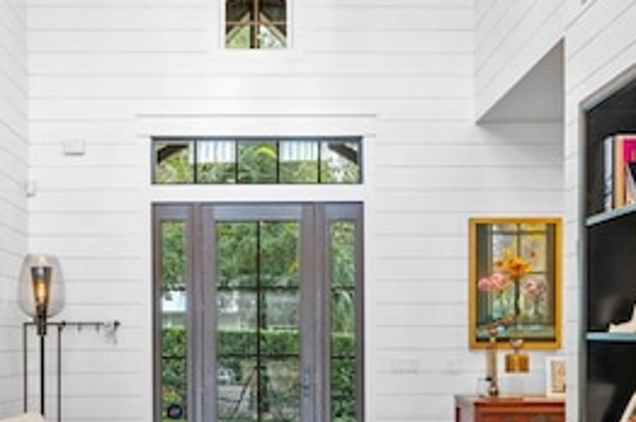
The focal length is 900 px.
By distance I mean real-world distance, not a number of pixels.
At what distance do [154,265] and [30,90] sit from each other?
1.53m

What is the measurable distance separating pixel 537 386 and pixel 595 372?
3276 millimetres

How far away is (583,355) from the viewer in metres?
3.27

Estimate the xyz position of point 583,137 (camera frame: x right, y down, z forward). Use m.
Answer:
(0.97, -0.26, 3.42)

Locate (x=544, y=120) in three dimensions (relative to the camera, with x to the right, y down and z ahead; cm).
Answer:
(161, -62, 666)

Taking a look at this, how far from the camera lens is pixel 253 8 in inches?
267

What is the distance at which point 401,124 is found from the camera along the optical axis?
662 centimetres

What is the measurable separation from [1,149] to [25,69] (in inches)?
35.1

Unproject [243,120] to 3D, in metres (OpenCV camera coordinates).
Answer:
(-0.54, -0.63, 6.54)

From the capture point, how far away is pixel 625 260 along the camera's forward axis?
336 centimetres

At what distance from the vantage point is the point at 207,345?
20.9 ft

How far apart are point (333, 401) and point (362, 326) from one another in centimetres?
58

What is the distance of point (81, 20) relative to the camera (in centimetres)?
657

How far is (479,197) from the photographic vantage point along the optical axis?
661 centimetres

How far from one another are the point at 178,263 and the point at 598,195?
12.1 ft

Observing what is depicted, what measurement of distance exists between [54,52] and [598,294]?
4563 mm

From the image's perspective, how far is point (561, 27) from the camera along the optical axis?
4887 mm

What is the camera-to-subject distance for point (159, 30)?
6579 millimetres
